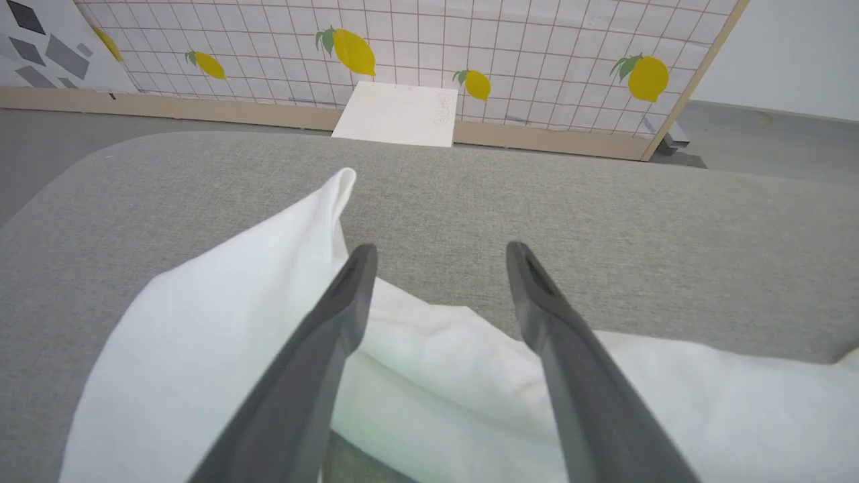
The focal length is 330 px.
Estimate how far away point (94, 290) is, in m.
0.166
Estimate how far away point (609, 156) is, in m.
0.782
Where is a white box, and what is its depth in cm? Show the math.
Location: (396, 115)
Edges: (344, 109), (454, 119)
Span in pixels = √((454 - 344)² + (119 - 109)²) = 110 px
True span ≈ 22.1 cm
Depth = focal length · true span / span in pixels = 330 · 22.1 / 110 = 66.3 cm
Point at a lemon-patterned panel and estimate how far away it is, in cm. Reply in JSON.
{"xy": [470, 41], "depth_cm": 61.8}
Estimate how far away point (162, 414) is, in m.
0.125
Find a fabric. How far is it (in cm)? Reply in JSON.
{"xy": [200, 348], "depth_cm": 13.9}
